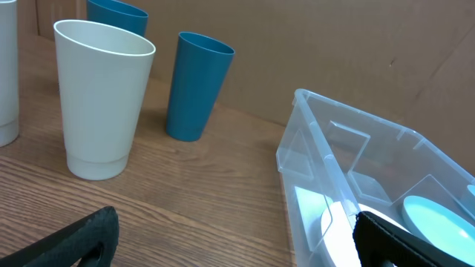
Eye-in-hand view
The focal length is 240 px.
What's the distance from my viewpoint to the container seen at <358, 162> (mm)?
It's about 512 mm away.
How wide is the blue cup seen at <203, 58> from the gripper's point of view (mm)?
Roughly 74 mm.
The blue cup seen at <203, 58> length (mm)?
I'd put the blue cup seen at <203, 58> at 180 mm.
